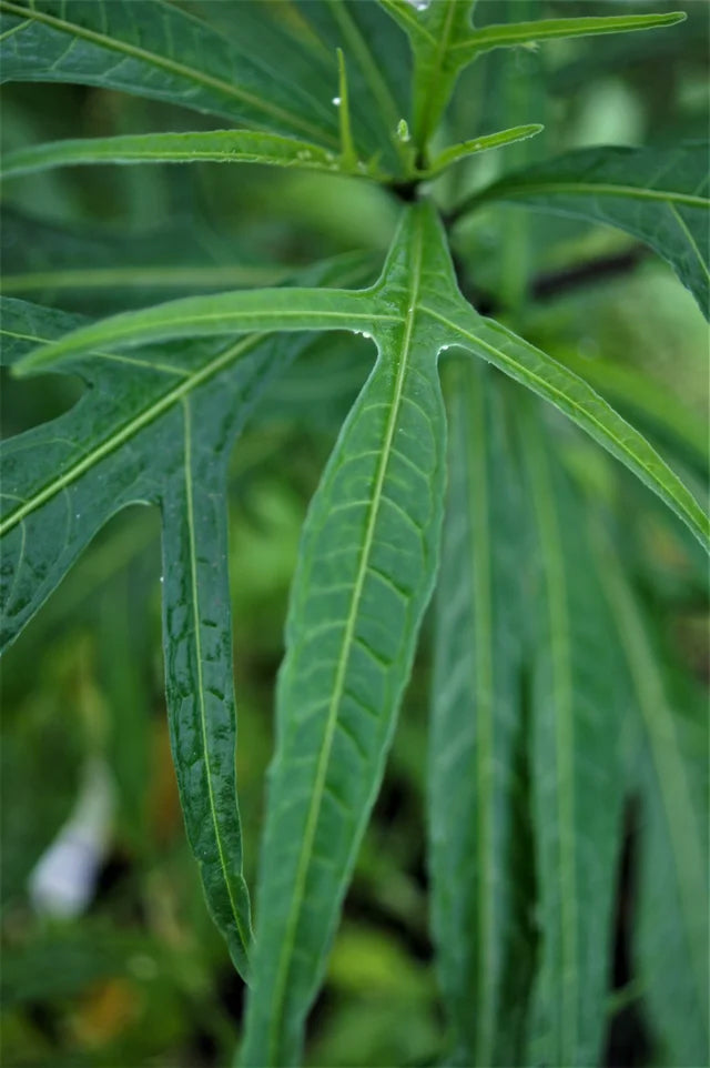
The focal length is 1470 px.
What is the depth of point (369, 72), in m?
0.299
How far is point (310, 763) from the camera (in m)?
0.203
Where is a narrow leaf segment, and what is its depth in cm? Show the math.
Position in the image: (572, 769)
Endpoints: (523, 398), (578, 1064)
Size in the image = sqrt((578 - 523)**2 + (1064 - 398)**2) = 668 px
Real size ~ 14.0 cm
Depth = focal length * real size / size in the image = 1470 * 14.0 / 668 = 30.8 cm
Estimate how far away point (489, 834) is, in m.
0.300
